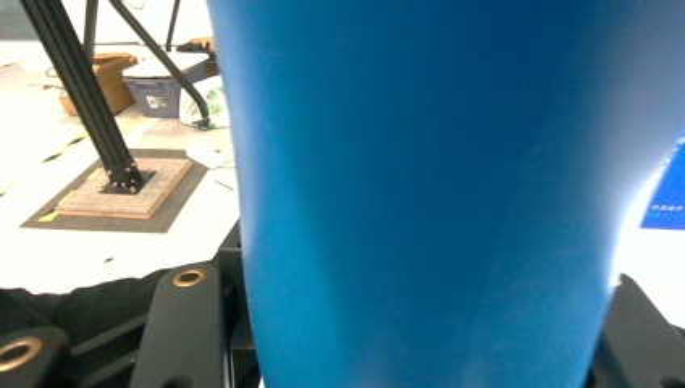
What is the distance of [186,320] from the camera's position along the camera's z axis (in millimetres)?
66

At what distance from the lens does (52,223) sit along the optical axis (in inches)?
60.64

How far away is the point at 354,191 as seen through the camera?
46 mm

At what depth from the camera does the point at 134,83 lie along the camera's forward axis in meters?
2.55

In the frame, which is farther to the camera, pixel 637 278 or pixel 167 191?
pixel 167 191

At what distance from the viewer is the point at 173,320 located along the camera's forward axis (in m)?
0.07

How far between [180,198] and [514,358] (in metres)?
1.79

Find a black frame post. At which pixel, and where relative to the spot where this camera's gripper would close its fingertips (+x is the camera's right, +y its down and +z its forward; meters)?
[76, 89], offset (-1.057, -0.425, 1.266)

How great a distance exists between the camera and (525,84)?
3.9 centimetres

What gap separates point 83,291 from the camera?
39.2 cm

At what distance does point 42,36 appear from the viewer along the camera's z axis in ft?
4.08

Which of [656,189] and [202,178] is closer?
[656,189]

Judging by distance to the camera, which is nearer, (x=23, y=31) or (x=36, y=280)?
(x=36, y=280)

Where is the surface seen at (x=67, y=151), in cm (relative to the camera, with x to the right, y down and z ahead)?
(-164.0, -26.1, 208.1)

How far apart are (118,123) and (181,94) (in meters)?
0.46

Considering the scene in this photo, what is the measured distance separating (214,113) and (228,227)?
117.7 cm

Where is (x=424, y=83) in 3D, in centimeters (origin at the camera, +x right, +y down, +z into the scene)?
(0.9, -1.3, 4.0)

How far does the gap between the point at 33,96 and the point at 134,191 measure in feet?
6.78
